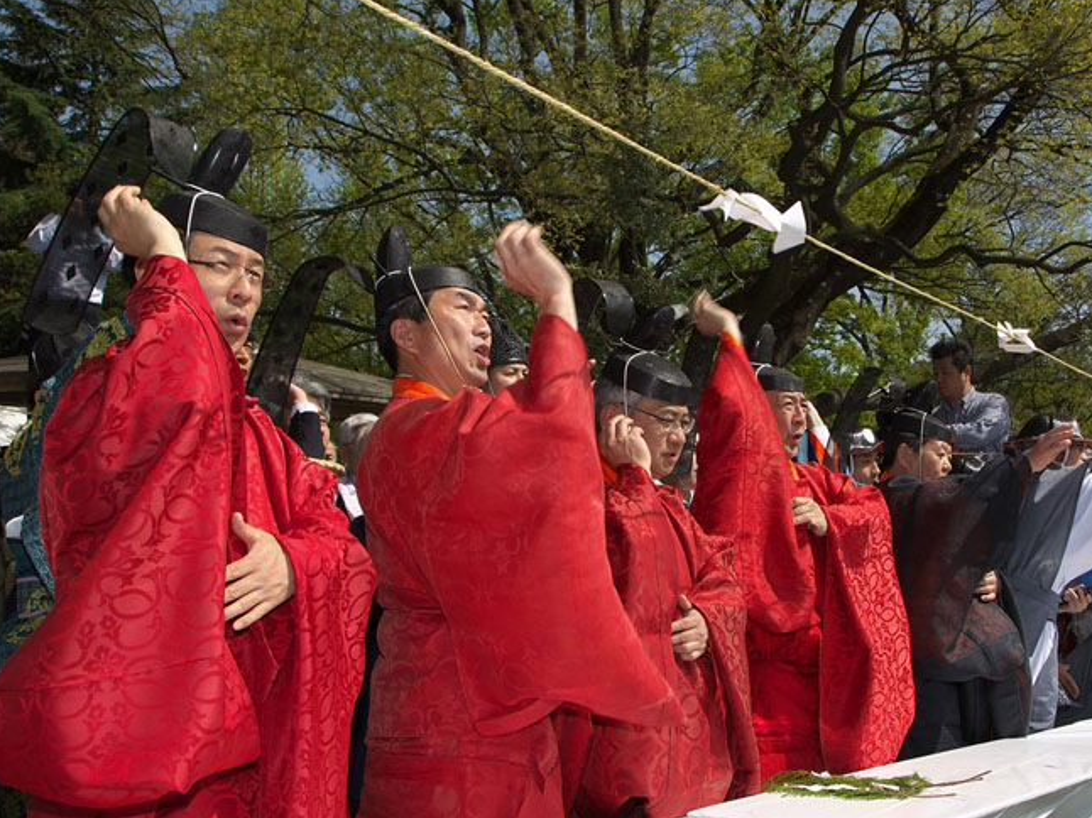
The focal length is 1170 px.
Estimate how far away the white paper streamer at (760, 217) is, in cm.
314.3
